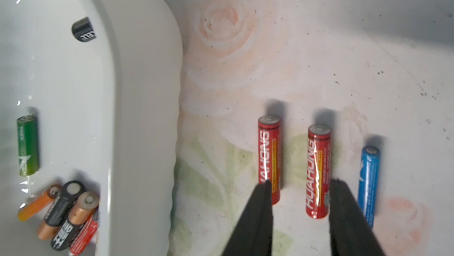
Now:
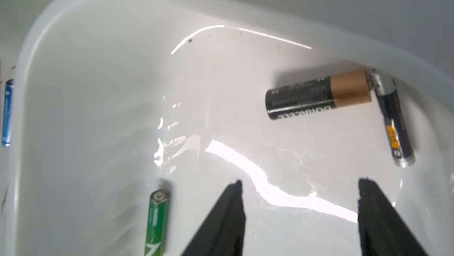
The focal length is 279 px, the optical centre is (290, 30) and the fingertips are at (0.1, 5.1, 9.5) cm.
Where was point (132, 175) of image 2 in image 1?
[1, 103]
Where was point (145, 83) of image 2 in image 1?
[1, 28]
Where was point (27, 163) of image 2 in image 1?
out of view
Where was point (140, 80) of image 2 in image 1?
out of view
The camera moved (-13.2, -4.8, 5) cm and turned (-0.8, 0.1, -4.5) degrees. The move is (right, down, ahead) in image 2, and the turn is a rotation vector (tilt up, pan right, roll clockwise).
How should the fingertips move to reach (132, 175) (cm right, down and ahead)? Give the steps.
In image 1: (1, 103)
Lens distortion: small
Without the rotation = (1, 103) rotated by (0.8, -0.1, 4.5) degrees = (-4, 76)
Disparity in x = -4 - 132 = -136 px
Pixels from centre = -4 - 290 = -294 px
Depth = (focal length * move right - pixels from centre * move ahead) / disparity = (279 * (-13.2) - (-294) * 5) / (-136) = (-3682.8 - (-1470)) / (-136) = -2212.8 / (-136) = 16.3 cm
Right of the camera ≈ -9.3 cm
Down from the camera ≈ 7.8 cm
From the fingertips = (right, down, depth) - fingertips = (-9.3, 7.8, 16.3) - (0.1, 5.1, 9.5) = (-9.4, 2.7, 6.8) cm
Between the fingers? no
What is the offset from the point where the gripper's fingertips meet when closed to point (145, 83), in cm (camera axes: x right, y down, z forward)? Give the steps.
In image 1: (1, 28)
Lens distortion: small
Without the rotation = (1, 28) rotated by (0.8, -0.1, 4.5) degrees = (1, 1)
Disparity in x = 1 - 145 = -144 px
Pixels from centre = 1 - 290 = -289 px
Depth = (focal length * move right - pixels from centre * move ahead) / disparity = (279 * (-13.2) - (-289) * 5) / (-144) = (-3682.8 - (-1445)) / (-144) = -2237.8 / (-144) = 15.5 cm
Right of the camera ≈ -8.0 cm
Down from the camera ≈ 2.7 cm
From the fingertips = (right, down, depth) - fingertips = (-8.0, 2.7, 15.5) - (0.1, 5.1, 9.5) = (-8.1, -2.4, 6.0) cm
Between the fingers? no
